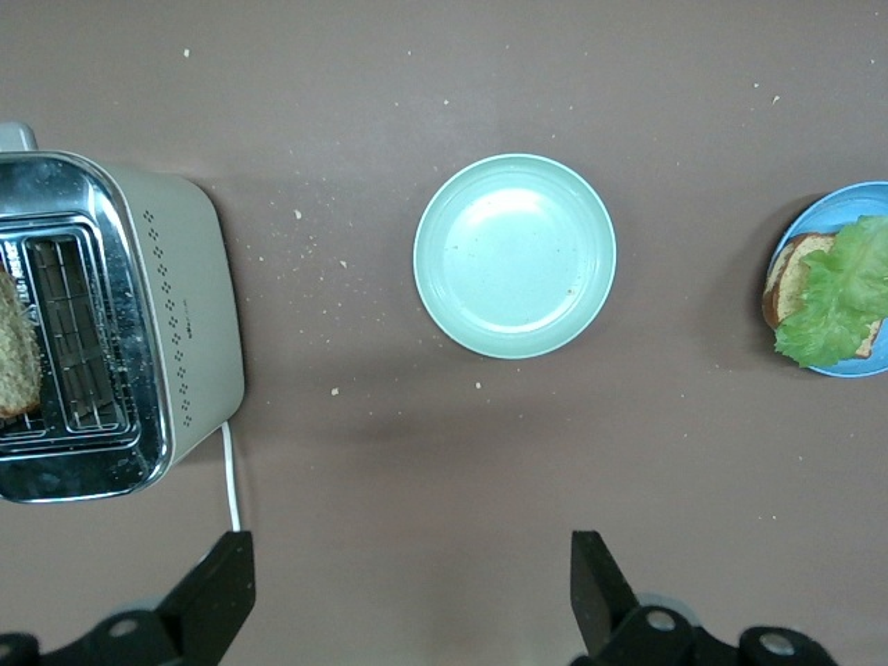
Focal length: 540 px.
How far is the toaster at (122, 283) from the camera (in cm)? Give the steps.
True span ≈ 23.7 cm
Edges: (122, 168), (122, 494)
Span in pixels = 494 - 168 = 326 px
Distance = focal length * true span / span in pixels = 540 * 23.7 / 326 = 39.3 cm
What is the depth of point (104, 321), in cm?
36.4
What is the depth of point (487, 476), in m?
0.59
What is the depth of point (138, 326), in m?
0.37
